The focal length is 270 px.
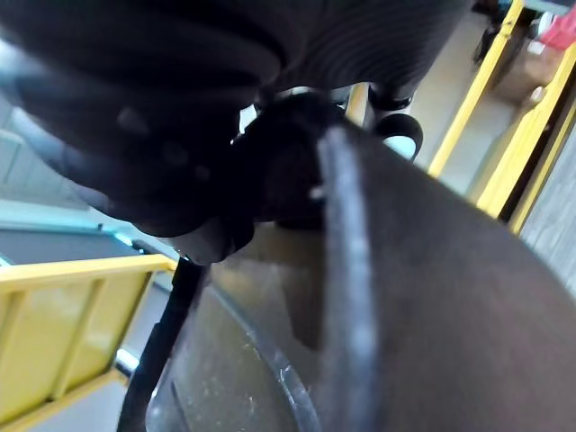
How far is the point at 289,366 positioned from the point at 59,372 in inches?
31.55

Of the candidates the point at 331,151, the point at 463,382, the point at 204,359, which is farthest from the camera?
the point at 204,359

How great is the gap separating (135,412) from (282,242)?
0.331ft

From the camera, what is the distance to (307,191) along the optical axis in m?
0.07

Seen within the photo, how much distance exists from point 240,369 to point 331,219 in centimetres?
5.9

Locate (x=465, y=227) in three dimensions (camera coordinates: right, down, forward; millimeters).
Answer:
(42, 0, 62)

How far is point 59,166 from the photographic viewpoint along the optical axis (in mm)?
49

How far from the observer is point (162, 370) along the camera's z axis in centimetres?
11.9

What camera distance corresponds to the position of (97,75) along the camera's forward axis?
38 millimetres

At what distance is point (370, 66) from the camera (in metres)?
0.06

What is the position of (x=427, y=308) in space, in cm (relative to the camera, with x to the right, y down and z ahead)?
(2.6, 1.5, 4.9)

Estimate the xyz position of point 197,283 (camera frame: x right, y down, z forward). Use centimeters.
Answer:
(-3.7, 2.6, 12.2)

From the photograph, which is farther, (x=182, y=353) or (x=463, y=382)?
(x=182, y=353)

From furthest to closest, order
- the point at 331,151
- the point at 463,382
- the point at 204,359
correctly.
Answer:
the point at 204,359
the point at 331,151
the point at 463,382

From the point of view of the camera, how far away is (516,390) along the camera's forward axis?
41 millimetres

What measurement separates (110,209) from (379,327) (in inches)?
2.44

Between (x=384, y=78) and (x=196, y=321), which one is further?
(x=196, y=321)

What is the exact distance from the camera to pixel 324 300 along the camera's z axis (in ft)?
0.23

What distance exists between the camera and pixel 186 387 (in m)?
0.11

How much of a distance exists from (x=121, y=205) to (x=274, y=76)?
4.2 centimetres

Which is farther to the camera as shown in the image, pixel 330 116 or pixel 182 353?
pixel 182 353

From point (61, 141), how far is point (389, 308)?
0.207 ft

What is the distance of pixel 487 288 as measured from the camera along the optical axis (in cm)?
5.4
